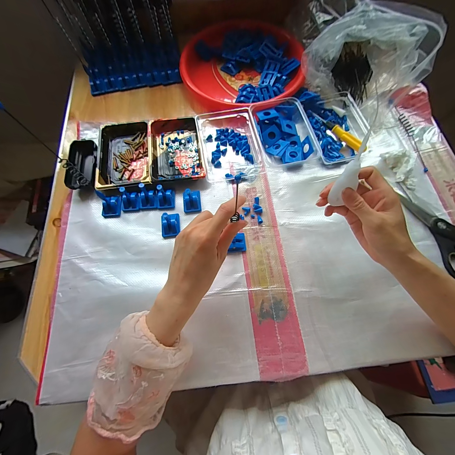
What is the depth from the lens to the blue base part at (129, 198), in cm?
39.9
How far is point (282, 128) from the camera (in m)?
0.433
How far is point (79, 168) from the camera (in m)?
0.424
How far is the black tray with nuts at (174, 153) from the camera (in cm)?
44.8
